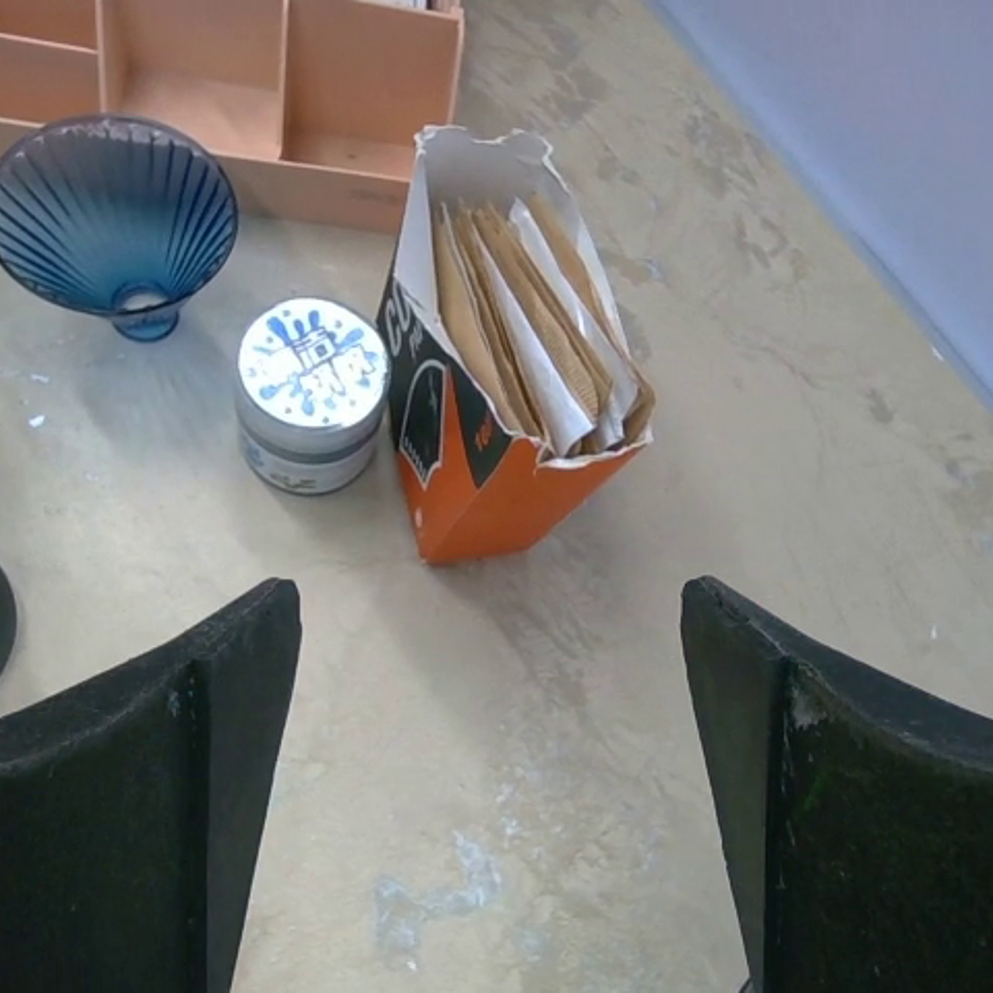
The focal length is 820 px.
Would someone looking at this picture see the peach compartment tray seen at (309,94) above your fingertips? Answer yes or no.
yes
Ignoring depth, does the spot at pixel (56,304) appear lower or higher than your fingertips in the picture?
higher
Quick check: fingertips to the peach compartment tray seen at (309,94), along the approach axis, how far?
about 14.1 in
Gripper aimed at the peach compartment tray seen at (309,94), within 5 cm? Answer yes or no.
no
